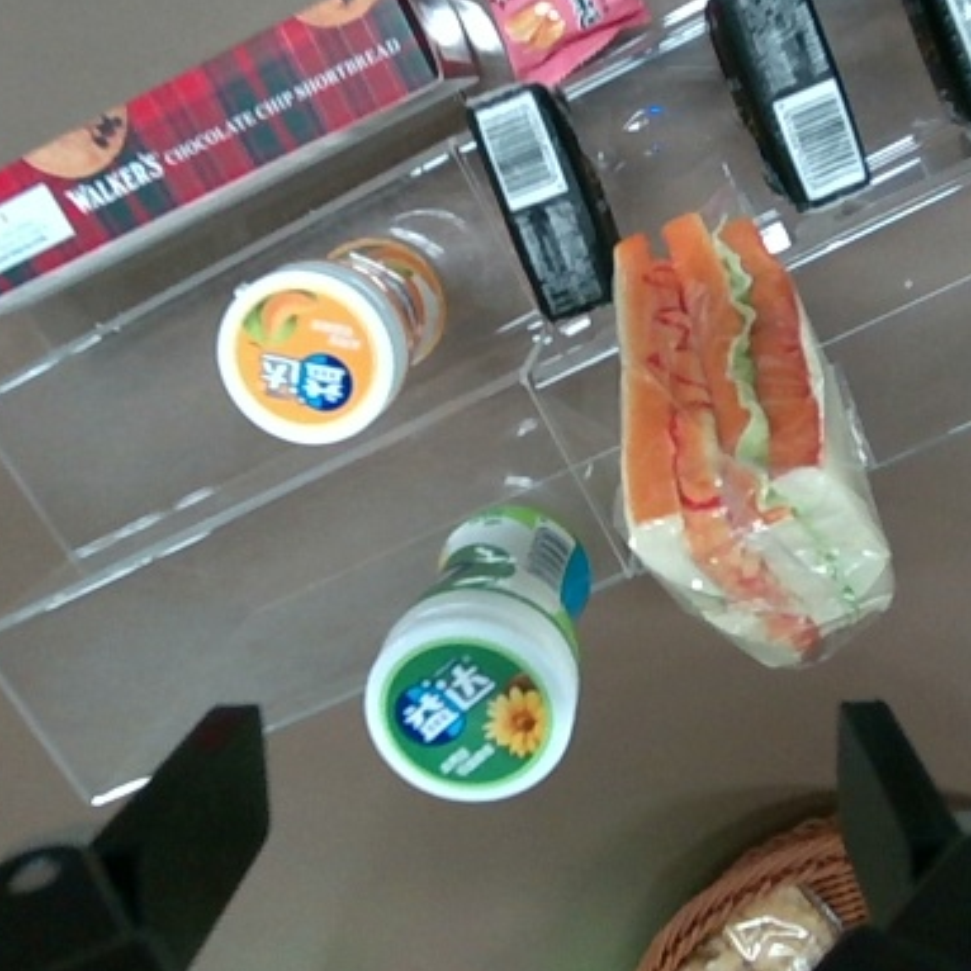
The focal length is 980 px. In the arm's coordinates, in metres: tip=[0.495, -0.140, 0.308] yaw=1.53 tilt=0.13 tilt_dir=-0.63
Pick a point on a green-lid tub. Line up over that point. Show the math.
Green-lid tub: pixel (475, 683)
Where the gripper would land: (606, 526)
Gap right in the image ≈ -0.036 m
Gap up in the image ≈ -0.048 m
Image right, in the arm's axes = (cos(yaw), sin(yaw)) = (cos(1.53), sin(1.53)) = (0.041, 0.999)
Image up, in the arm's axes = (-sin(yaw), cos(yaw)) = (-0.999, 0.041)
Move = gap right × image right + gap up × image up = -0.036 × (0.041, 0.999) + (-0.048) × (-0.999, 0.041) = (0.046, -0.038) m
New position = tip + move = (0.495, -0.140) + (0.046, -0.038) = (0.541, -0.178) m
Length of the move = √(0.046² + (-0.038)²) = 0.060 m
Lined up to begin with (within 0.02 m)? 0.060 ≥ 0.02, so no
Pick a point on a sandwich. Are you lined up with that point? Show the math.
Sandwich: pixel (741, 439)
Where the gripper would land: (606, 526)
Gap right in the image ≈ 0.030 m
Gap up in the image ≈ 0.022 m
Image right, in the arm's axes = (cos(yaw), sin(yaw)) = (cos(1.53), sin(1.53)) = (0.041, 0.999)
Image up, in the arm's axes = (-sin(yaw), cos(yaw)) = (-0.999, 0.041)
Move = gap right × image right + gap up × image up = 0.030 × (0.041, 0.999) + 0.022 × (-0.999, 0.041) = (-0.021, 0.031) m
New position = tip + move = (0.495, -0.140) + (-0.021, 0.031) = (0.474, -0.109) m
Length of the move = √((-0.021)² + 0.031²) = 0.037 m
Lined up (within 0.02 m)? 0.037 ≥ 0.02, so no
